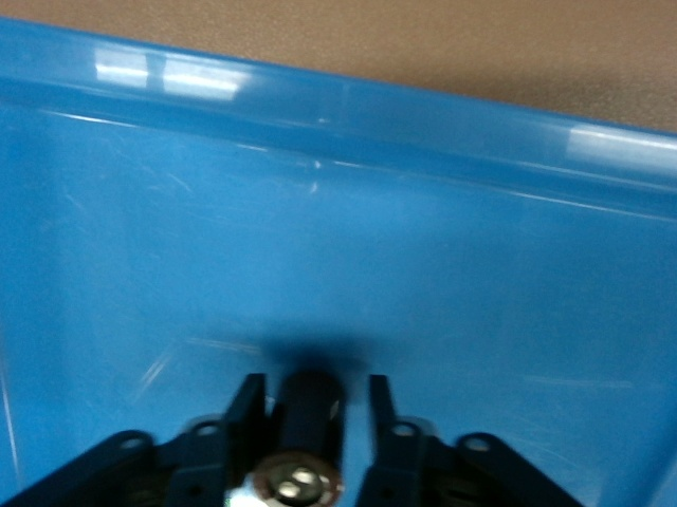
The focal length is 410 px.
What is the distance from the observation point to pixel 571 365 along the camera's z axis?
15.9cm

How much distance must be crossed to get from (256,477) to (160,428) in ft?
0.244

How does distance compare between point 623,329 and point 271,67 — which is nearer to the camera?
point 271,67

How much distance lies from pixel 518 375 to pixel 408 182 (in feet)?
0.294

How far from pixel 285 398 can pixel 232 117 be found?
99 millimetres

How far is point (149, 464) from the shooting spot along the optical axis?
10.8cm

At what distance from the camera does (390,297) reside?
0.152m

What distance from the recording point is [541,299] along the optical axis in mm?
150

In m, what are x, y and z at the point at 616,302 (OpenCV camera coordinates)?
(0.100, 0.016, 0.149)

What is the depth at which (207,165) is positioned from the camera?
139 mm

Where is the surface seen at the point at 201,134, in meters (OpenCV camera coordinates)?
(-0.046, -0.041, 0.135)

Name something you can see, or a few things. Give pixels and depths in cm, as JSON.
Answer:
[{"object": "capacitor", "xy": [310, 424], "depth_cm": 13.7}, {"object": "blue tray", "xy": [423, 265], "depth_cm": 14.8}]

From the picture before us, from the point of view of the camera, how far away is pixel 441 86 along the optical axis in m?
0.129

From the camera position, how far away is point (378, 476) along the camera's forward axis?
8.9 centimetres

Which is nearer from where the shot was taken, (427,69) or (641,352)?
(427,69)

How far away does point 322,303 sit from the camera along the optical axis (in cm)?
15.5

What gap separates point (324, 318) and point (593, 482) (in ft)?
0.463

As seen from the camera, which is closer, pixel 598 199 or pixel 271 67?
pixel 271 67
